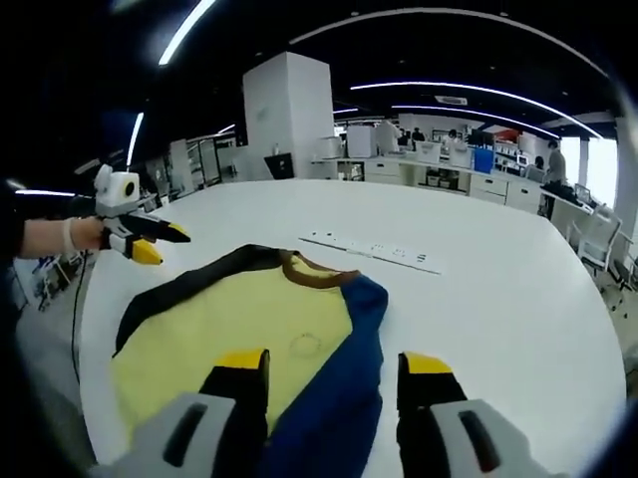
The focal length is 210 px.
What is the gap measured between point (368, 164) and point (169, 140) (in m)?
5.797

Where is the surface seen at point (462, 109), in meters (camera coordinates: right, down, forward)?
(3.937, -4.289, 4.168)

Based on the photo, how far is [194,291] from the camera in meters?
0.291

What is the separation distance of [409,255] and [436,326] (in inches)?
6.52

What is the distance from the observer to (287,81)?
207.0 centimetres

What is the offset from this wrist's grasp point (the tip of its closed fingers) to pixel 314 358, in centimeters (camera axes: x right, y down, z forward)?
(-2.5, 4.8, 6.2)

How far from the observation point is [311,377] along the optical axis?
167 mm

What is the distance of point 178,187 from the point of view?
4.746 meters

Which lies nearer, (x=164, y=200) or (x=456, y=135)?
(x=164, y=200)

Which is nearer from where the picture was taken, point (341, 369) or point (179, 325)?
point (341, 369)

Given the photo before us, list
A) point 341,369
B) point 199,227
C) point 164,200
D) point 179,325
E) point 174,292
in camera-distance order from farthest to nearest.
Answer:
1. point 164,200
2. point 199,227
3. point 174,292
4. point 179,325
5. point 341,369

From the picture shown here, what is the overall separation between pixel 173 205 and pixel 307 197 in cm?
106.2

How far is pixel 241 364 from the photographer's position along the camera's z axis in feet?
0.273

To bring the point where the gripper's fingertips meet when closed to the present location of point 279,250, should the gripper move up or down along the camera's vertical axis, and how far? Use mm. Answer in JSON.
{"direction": "up", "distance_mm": 61}

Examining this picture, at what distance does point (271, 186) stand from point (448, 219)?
0.893 meters

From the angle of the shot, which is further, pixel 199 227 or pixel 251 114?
pixel 251 114

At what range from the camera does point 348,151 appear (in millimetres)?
2298

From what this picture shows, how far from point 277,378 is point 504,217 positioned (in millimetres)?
745

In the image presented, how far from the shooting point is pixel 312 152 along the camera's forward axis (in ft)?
9.127

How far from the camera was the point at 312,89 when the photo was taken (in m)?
2.421

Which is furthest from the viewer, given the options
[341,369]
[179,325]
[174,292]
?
[174,292]

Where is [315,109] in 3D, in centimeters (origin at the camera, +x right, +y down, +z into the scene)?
(-19.8, -216.6, 260.0)

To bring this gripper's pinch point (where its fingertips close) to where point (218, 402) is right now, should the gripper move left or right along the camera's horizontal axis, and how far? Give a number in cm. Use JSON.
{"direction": "left", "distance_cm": 5.1}

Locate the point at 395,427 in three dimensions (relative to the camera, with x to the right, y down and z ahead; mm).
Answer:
(54, 143, 122)

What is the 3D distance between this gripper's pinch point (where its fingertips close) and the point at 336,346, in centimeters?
8.5

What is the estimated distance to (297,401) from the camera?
134 millimetres

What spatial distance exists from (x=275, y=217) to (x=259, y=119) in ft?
9.452
